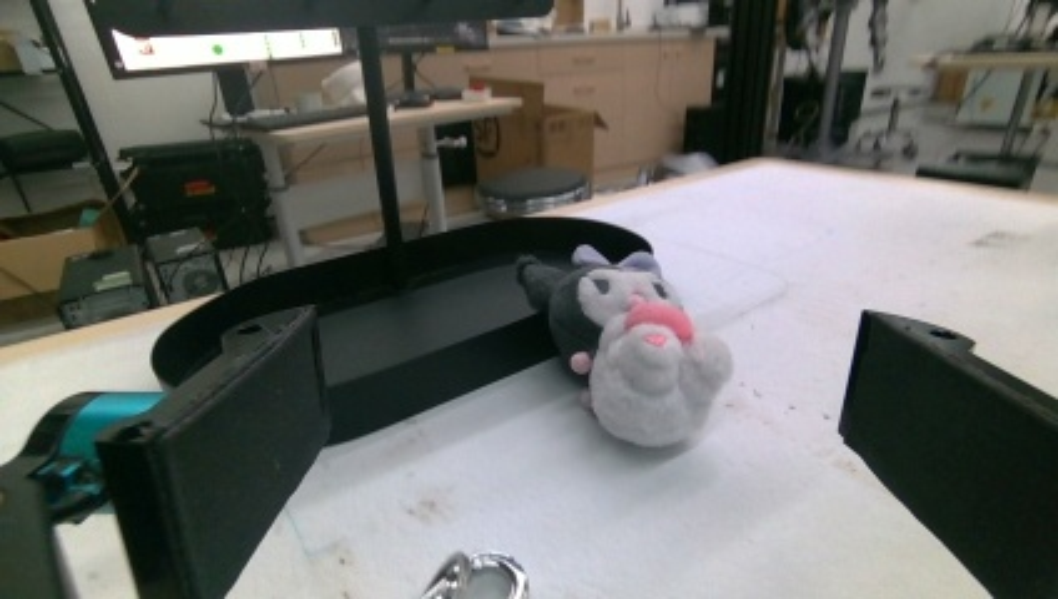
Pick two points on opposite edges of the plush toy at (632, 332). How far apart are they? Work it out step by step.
Actual size ≈ 5.4 cm
Endpoints: (569, 368), (680, 305)
Apparent size = √((680 - 569)² + (368 - 305)²) = 128 px
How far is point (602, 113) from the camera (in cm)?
301.4
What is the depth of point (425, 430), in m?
0.243
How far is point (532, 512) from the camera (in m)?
0.198
